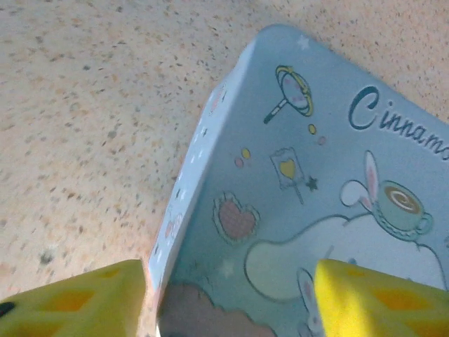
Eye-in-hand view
### What is the depth gap between the gripper fingertips and the tin at (x=316, y=175), along the approach direction only? Answer in centimeters.
3.0

### Is the tin at (x=316, y=175) on the gripper's right or left side?
right

